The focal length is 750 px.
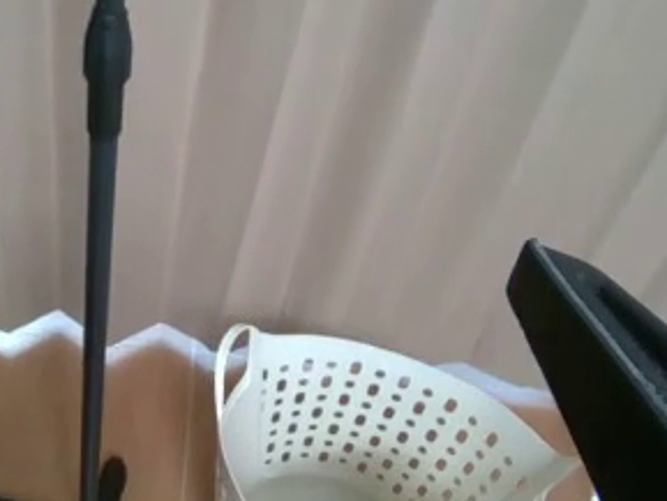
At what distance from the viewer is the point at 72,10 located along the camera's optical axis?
3.353ft

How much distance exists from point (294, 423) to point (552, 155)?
57.3cm

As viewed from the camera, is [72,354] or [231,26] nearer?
[231,26]

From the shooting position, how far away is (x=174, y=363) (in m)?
1.449

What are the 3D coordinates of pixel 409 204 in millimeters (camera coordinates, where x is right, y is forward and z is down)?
(118, 1285, -73)

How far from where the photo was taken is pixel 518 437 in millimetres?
1066

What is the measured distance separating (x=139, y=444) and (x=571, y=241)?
815 millimetres

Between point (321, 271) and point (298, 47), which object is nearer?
point (298, 47)

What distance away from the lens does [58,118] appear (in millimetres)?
1136

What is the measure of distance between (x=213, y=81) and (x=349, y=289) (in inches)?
19.04

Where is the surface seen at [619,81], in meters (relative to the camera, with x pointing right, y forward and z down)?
(0.390, 1.154, -0.232)

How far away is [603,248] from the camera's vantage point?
1365 millimetres

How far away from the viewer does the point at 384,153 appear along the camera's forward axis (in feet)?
3.978

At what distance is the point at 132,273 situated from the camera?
134.3cm

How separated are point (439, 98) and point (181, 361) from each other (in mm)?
702

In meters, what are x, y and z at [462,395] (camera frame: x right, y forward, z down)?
(0.180, 1.112, 0.211)

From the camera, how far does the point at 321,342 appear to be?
1.091 metres

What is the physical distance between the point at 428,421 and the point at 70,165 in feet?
2.296

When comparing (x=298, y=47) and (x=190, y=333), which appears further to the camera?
(x=190, y=333)

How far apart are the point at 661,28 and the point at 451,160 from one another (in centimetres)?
31.7

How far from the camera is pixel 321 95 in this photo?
3.729 ft
